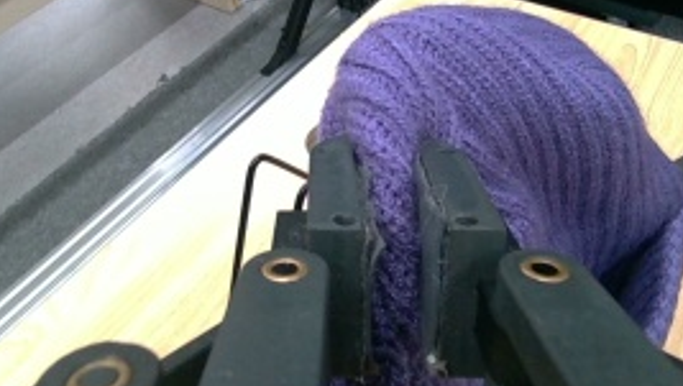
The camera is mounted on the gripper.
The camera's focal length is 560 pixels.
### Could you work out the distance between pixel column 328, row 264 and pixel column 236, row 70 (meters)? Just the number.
1.434

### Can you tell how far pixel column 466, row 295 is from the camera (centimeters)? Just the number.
8.1

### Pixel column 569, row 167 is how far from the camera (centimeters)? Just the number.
14.1

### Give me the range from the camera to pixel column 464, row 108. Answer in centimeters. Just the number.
11.8

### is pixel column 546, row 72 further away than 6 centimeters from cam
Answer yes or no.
Yes

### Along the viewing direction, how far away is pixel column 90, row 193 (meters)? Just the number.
1.248

